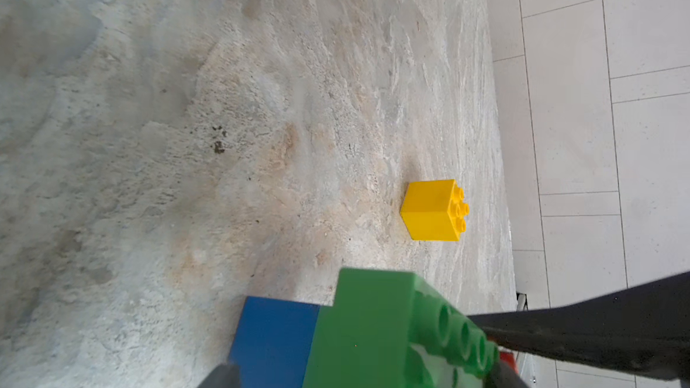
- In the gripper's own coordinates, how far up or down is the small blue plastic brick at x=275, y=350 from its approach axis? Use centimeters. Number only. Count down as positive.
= 3.2
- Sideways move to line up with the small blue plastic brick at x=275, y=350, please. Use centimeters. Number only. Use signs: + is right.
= -3.0
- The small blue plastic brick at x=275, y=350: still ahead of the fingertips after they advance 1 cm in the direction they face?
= Yes.
